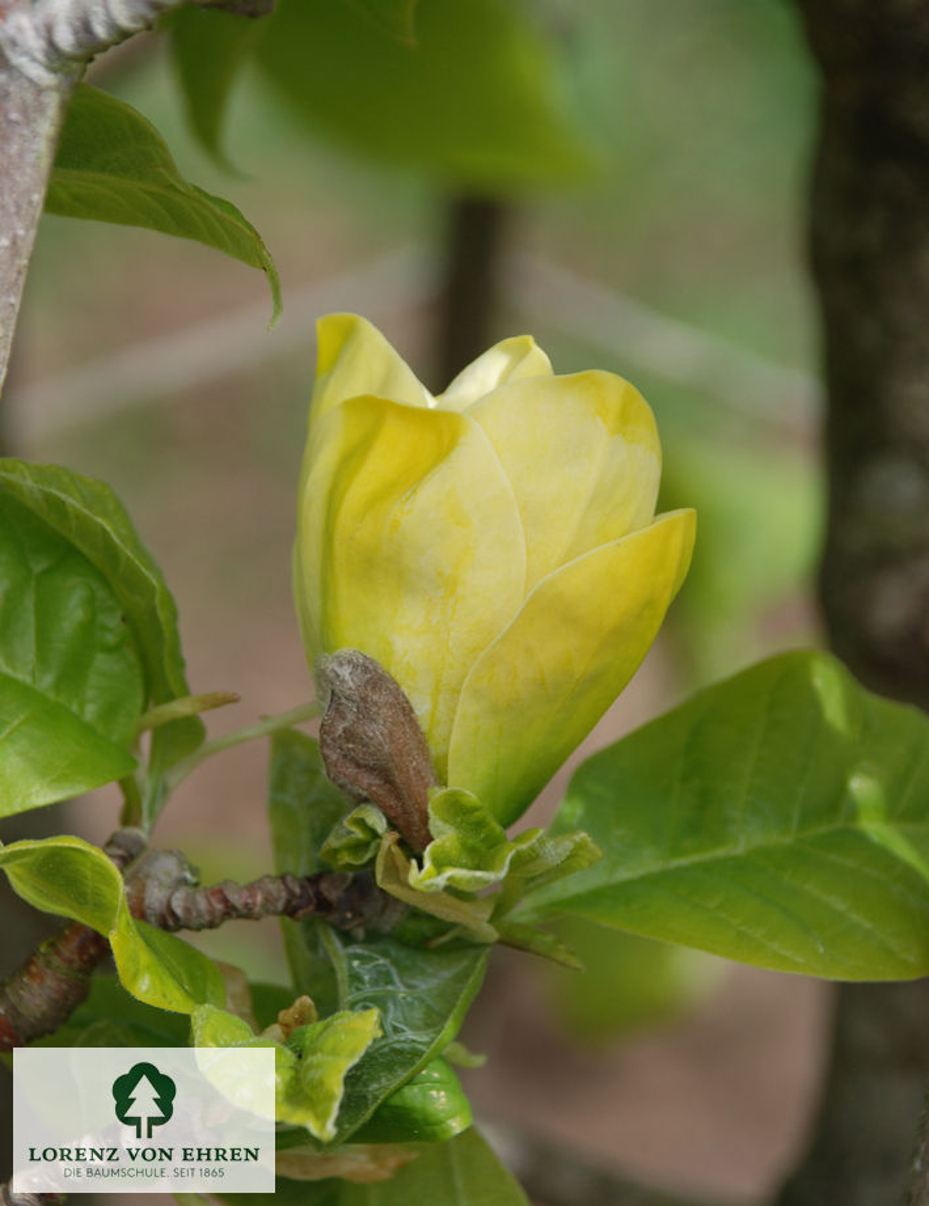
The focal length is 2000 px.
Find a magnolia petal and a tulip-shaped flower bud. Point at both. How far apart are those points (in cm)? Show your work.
Magnolia petal: at (408, 549), depth ≈ 28.7 cm
Tulip-shaped flower bud: at (484, 546), depth ≈ 28.3 cm
Difference across the image ≈ 1.1 cm
Depth difference = 28.7 − 28.3 = 0.4 cm
Straight-line distance = √(difference across the image² + depth difference²) = √(1.1² + 0.4²) = 1.2 cm
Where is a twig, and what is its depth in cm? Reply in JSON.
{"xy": [254, 900], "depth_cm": 30.4}
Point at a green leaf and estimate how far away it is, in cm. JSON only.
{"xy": [300, 850], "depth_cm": 32.8}
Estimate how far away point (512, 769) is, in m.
0.300
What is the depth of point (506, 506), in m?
0.281
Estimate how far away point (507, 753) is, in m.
0.297
